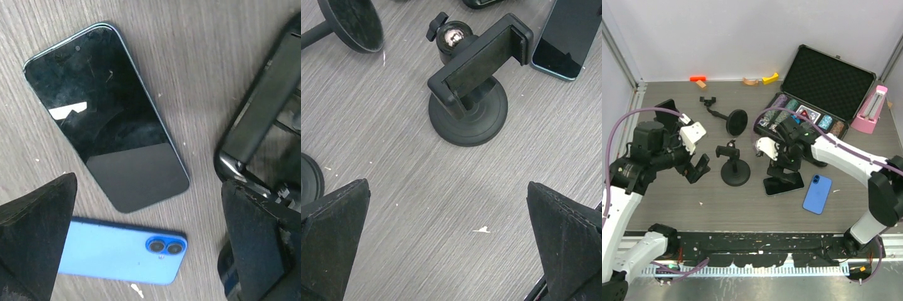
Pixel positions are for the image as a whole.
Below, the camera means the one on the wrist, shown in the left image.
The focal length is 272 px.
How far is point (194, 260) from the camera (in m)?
0.284
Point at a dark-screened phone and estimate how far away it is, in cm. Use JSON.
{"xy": [105, 120], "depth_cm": 20.2}
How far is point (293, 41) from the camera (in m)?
0.167
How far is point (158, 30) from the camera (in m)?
0.179
